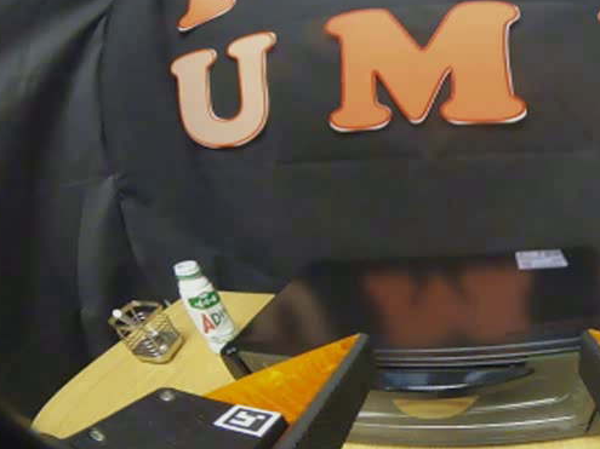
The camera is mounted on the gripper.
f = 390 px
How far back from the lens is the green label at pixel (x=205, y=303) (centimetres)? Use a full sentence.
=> In this image, the depth of the green label at pixel (x=205, y=303) is roughly 56.1 centimetres.
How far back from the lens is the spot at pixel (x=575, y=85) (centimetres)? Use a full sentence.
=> In this image, the depth of the spot at pixel (x=575, y=85) is roughly 50.3 centimetres.
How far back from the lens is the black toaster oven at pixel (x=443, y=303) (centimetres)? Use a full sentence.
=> In this image, the depth of the black toaster oven at pixel (x=443, y=303) is roughly 33.2 centimetres.
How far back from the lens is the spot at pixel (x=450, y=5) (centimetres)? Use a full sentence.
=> In this image, the depth of the spot at pixel (x=450, y=5) is roughly 54.8 centimetres.
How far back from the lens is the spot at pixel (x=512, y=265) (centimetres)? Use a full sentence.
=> In this image, the depth of the spot at pixel (x=512, y=265) is roughly 38.7 centimetres.
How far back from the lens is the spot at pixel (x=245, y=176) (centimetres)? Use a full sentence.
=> In this image, the depth of the spot at pixel (x=245, y=176) is roughly 82.6 centimetres.
